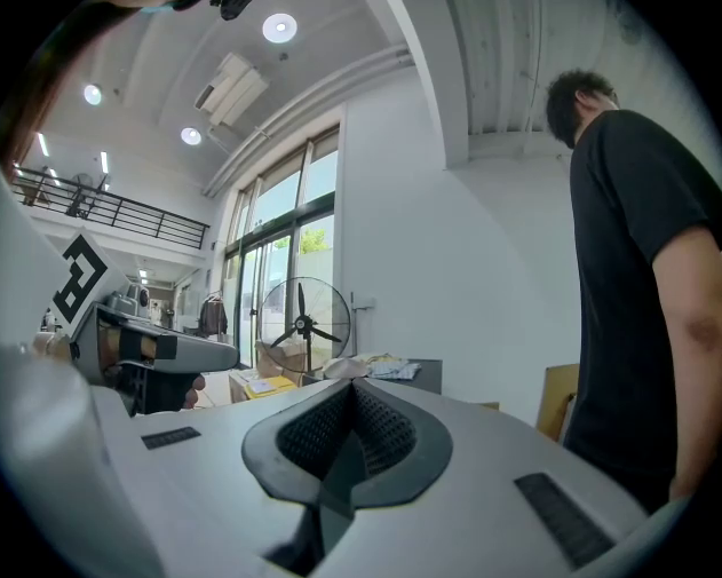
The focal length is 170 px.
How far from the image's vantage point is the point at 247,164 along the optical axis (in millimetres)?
2997

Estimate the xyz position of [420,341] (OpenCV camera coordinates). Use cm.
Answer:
(43.6, 38.5, 119.9)

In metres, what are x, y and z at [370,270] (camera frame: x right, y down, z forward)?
(0.077, -0.154, 1.441)

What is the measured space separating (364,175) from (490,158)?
1218mm

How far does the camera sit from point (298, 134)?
252.4 centimetres

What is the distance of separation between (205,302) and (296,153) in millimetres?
3273

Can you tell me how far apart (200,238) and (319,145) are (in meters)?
3.675

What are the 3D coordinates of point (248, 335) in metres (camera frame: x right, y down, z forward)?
(-1.829, 0.765, 2.476)

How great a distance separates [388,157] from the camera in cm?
151.7

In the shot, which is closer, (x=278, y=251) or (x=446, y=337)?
(x=446, y=337)

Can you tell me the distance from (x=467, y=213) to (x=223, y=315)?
376.2cm

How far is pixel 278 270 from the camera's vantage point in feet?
7.808

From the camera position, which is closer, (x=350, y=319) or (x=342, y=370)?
(x=342, y=370)

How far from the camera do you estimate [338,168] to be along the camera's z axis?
1.774 metres

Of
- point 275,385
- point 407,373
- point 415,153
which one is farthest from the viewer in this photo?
point 415,153

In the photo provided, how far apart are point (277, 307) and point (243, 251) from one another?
63.14 inches

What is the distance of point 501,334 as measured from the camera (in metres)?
0.971

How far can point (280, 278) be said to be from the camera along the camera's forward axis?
7.619ft

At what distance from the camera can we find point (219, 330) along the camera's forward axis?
8.109ft

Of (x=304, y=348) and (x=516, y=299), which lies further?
(x=304, y=348)

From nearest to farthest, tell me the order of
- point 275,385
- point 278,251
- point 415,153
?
point 275,385 → point 415,153 → point 278,251

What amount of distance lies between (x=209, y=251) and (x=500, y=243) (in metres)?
5.007

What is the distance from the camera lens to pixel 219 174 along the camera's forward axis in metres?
3.004
